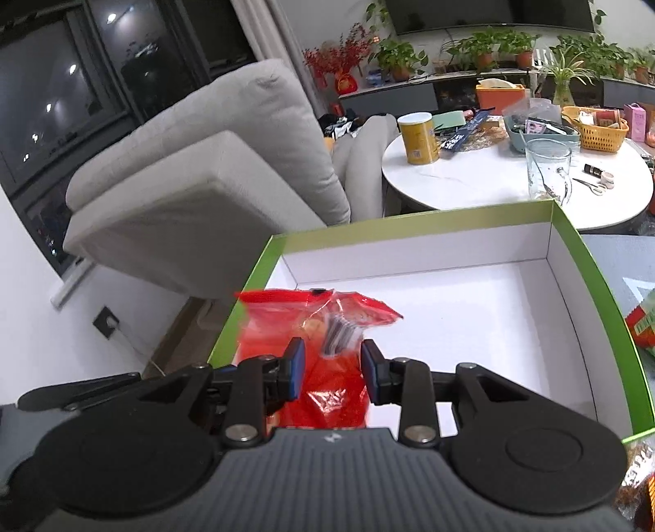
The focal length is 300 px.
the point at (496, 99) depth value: 30 inches
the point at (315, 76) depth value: 74 inches
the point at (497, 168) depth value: 22 inches
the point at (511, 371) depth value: 7 inches
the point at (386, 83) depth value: 72 inches
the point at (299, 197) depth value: 17 inches
